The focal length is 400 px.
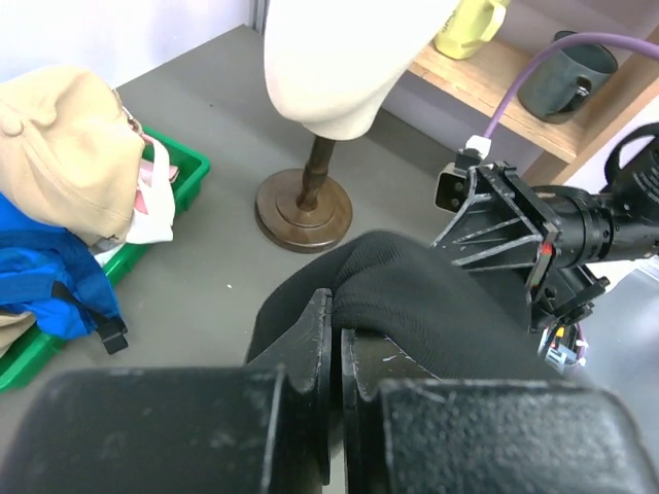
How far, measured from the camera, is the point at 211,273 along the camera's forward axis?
0.56m

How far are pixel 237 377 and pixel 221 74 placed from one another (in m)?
0.85

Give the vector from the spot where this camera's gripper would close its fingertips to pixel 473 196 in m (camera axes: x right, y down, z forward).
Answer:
(0.104, -0.058, 0.157)

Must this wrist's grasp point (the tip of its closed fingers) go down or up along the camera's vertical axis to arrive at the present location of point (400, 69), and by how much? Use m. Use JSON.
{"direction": "up", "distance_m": 0.180}

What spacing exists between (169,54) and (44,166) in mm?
505

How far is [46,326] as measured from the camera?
388mm

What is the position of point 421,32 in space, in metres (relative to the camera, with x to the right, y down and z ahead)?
(0.073, -0.182, 0.338)

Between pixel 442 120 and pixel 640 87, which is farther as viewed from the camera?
pixel 442 120

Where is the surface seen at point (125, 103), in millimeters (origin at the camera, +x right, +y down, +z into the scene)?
(-361, -248, 685)

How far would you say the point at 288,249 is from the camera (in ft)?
1.98

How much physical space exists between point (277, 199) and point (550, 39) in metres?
0.51

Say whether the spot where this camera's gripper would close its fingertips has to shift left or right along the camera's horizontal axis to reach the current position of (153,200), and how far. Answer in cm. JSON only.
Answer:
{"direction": "left", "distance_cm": 19.0}

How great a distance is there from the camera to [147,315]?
505 millimetres

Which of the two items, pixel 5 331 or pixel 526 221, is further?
pixel 5 331

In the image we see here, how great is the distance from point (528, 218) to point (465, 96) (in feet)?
1.10

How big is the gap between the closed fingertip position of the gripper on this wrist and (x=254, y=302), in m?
0.42

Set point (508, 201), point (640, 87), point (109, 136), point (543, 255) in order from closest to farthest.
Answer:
point (543, 255) → point (508, 201) → point (109, 136) → point (640, 87)

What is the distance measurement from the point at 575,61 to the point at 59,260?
664mm

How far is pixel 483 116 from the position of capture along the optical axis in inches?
30.10

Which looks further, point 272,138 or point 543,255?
point 272,138

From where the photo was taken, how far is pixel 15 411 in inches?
16.56

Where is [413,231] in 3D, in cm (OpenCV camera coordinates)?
(13.3, -2.8, 68.4)

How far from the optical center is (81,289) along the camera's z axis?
0.43 metres

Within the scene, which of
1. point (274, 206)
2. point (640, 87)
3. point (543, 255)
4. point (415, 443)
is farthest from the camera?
point (274, 206)

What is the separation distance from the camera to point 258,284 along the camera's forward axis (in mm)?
565

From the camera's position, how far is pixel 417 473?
2.9 cm

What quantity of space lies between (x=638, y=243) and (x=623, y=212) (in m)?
0.03
